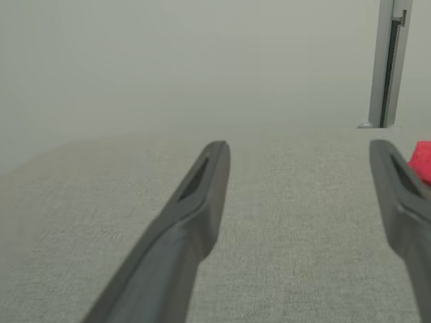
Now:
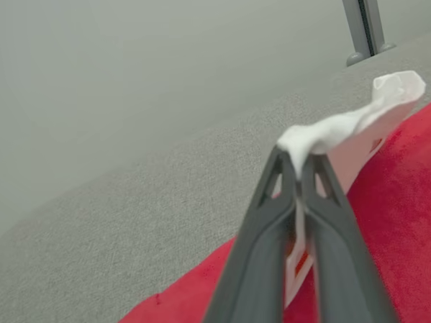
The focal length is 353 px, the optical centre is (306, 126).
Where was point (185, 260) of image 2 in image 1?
hidden
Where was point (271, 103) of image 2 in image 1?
[289, 131]
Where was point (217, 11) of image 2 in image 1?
[273, 48]
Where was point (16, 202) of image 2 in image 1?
[46, 130]
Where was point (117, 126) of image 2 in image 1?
[156, 103]
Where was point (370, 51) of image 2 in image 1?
[381, 123]
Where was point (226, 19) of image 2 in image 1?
[277, 56]
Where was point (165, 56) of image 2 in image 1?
[218, 65]
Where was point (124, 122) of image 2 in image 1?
[162, 102]
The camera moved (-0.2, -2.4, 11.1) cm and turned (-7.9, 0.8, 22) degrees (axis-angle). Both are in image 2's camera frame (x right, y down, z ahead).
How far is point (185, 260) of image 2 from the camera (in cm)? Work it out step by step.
In image 1: hidden, so can't triangulate
Estimated depth ≈ 22.5 cm
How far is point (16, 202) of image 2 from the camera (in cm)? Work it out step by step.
In image 1: (46, 130)
Lens distortion: too large to triangulate
Estimated depth ≈ 70.2 cm
